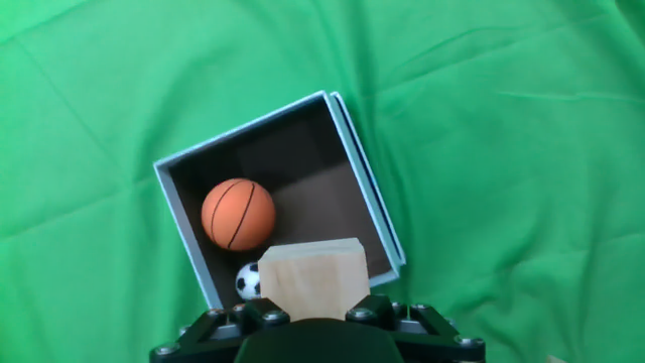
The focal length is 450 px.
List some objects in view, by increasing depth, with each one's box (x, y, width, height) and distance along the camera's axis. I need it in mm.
1. orange basketball: [202, 178, 73, 73]; 356 mm
2. black and white ball: [236, 262, 25, 38]; 381 mm
3. light blue box: [154, 91, 251, 217]; 405 mm

